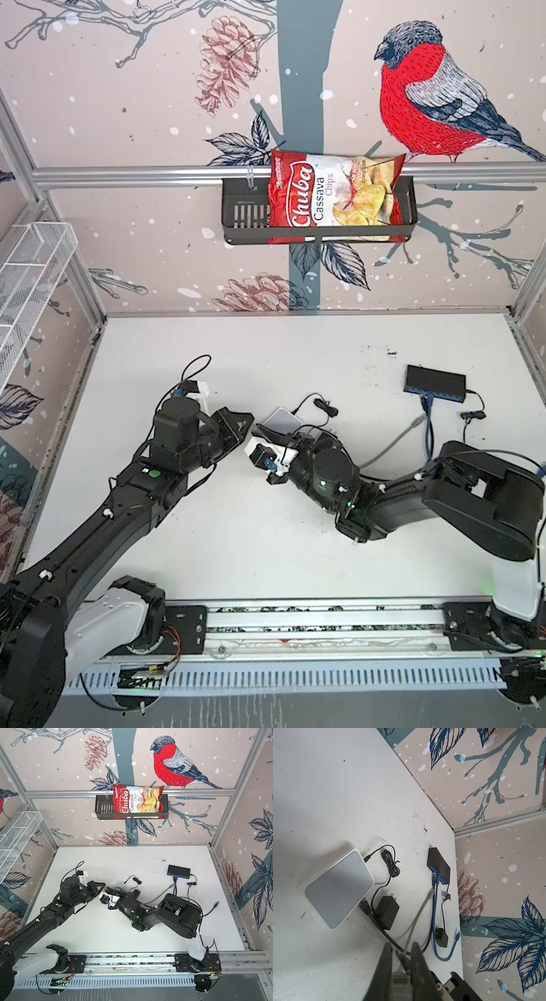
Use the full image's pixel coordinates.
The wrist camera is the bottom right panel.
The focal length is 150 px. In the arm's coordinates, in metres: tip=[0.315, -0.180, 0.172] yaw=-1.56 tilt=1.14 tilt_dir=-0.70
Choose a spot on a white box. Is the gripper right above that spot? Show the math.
White box: at (339, 888)
Where the gripper would land: (289, 931)
Gap right in the picture ~ 0.045 m
Gap up in the picture ~ 0.051 m
Picture right, in the arm's axes = (cos(yaw), sin(yaw)) = (cos(-1.56), sin(-1.56)) = (0.011, -1.000)
Picture up, in the arm's axes = (-sin(yaw), cos(yaw)) = (1.000, 0.011)
Move = gap right * picture right + gap up * picture up = 0.045 * (0.011, -1.000) + 0.051 * (1.000, 0.011) = (0.051, -0.044) m
Target = tip + move = (0.315, -0.180) + (0.051, -0.044) = (0.366, -0.224) m
Distance to move = sqrt(0.051**2 + (-0.044)**2) = 0.067 m
Lined up (within 0.02 m)? 0.067 >= 0.02, so no
